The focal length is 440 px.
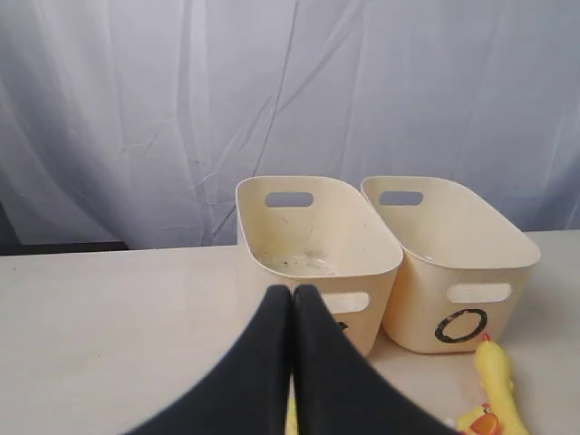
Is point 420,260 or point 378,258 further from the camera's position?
point 378,258

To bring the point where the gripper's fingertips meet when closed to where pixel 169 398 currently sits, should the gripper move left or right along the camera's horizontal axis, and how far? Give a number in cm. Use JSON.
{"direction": "left", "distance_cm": 12.8}

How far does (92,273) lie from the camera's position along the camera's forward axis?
64.8 centimetres

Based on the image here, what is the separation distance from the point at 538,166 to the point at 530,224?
0.501 ft

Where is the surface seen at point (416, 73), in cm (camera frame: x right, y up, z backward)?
(23.3, 22.6, -82.2)

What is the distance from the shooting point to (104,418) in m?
0.450

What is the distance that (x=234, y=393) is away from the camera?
0.069m

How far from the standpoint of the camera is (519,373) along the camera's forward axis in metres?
0.561

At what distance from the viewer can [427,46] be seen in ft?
2.631

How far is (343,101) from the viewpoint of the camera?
820 mm

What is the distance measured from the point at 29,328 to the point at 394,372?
443 millimetres

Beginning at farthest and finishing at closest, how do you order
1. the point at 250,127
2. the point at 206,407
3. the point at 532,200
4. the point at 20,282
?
the point at 532,200
the point at 250,127
the point at 20,282
the point at 206,407

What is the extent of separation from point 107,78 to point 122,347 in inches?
17.27

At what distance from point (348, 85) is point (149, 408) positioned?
0.596m

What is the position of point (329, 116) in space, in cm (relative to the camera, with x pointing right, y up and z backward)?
(7.5, 15.0, -82.8)

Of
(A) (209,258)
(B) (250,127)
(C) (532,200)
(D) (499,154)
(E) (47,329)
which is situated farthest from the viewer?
(C) (532,200)

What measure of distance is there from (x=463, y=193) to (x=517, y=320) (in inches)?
7.86

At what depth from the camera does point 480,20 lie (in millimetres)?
797

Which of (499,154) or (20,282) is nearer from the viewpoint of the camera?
(20,282)

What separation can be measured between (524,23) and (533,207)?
16.69 inches

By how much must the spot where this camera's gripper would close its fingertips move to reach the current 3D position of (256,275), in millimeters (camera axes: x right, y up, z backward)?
(-34, -47, -331)

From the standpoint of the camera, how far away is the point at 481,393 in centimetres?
52.7

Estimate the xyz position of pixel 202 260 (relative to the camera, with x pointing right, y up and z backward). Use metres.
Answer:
(-0.136, -0.100, -0.702)

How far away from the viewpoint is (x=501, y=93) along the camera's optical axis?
874 mm

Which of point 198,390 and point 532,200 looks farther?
point 532,200

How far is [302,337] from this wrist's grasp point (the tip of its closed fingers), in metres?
0.029

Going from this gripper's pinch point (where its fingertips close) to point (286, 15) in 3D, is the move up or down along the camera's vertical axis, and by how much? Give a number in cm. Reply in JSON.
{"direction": "up", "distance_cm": 32.7}
